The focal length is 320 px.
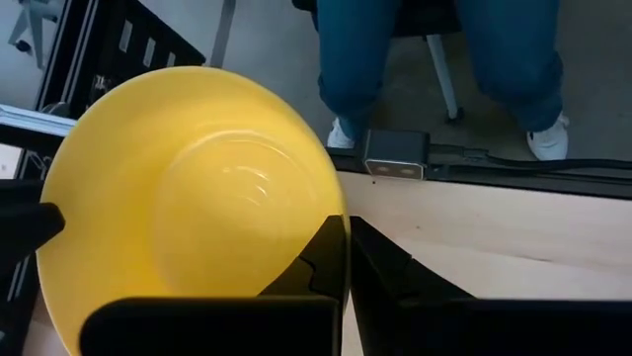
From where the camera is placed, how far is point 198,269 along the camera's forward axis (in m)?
0.150

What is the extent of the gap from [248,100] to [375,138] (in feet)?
0.444

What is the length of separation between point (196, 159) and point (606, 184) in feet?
0.907

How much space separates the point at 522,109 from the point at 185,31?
1.461m

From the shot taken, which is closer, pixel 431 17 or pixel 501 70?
pixel 501 70

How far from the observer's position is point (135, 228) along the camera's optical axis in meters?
0.149

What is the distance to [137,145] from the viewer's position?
136 mm

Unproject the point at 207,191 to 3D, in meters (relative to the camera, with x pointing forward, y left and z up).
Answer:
(0.147, 0.051, -0.004)

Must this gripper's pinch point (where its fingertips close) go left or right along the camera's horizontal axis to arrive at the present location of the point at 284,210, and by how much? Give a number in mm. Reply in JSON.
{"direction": "left", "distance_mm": 25}

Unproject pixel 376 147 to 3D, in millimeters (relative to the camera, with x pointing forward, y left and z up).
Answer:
(237, -43, 25)

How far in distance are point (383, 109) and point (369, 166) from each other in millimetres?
862

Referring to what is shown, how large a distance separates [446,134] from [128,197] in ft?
3.163

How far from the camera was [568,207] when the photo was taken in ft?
0.766

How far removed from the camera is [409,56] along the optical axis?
106.3 cm

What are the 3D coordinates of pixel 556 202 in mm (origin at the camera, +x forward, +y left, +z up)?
(237, -178, -15)

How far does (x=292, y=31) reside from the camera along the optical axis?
1285 mm

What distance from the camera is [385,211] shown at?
0.279 meters

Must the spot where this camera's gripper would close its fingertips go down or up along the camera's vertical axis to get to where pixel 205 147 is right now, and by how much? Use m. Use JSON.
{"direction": "up", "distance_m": 0.034}

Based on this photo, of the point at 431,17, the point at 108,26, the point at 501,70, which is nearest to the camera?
the point at 108,26

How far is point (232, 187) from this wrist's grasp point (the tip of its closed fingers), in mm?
63

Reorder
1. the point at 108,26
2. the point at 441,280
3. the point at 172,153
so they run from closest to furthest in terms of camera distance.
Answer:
the point at 441,280 < the point at 172,153 < the point at 108,26

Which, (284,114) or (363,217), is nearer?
(284,114)

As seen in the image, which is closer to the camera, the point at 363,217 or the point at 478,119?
the point at 363,217

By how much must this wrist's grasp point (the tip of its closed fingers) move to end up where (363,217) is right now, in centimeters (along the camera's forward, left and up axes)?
(17.5, -3.0, -1.2)

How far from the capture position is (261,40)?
1.332m

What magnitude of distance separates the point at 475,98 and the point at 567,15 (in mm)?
371

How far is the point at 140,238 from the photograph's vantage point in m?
0.150
